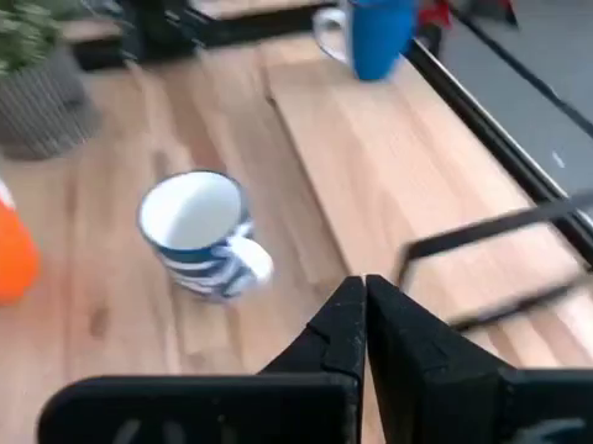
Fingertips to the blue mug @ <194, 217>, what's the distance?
Approx. 264 millimetres
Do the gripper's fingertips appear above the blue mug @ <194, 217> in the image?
No
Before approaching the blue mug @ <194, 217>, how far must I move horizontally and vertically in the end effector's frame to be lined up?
125 millimetres left, then 60 millimetres down
